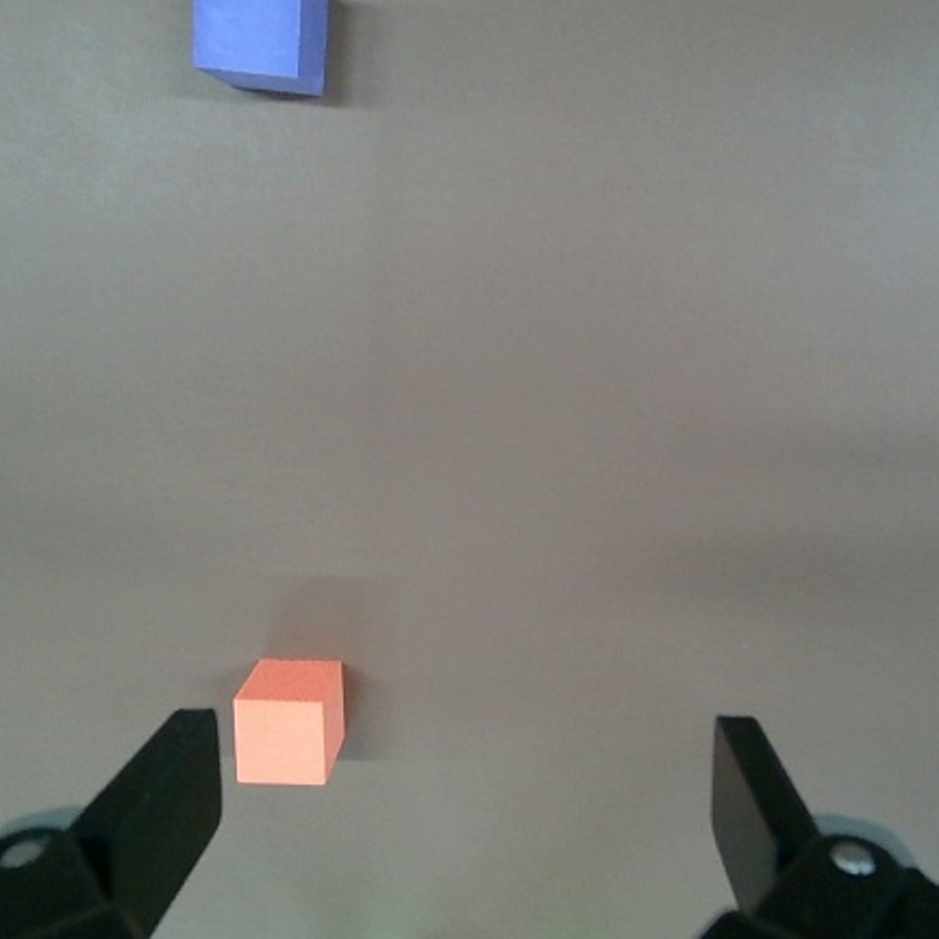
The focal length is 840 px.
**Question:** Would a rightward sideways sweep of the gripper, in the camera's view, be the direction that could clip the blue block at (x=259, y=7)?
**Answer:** No

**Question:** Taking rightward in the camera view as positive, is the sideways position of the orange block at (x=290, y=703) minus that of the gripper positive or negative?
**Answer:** Negative

